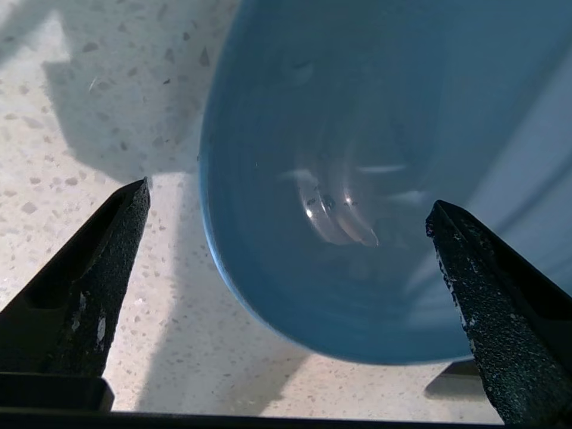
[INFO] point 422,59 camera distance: 12 cm
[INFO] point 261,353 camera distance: 21 cm
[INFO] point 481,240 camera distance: 10 cm
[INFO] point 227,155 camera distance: 12 cm
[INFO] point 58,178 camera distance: 12 cm
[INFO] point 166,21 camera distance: 11 cm
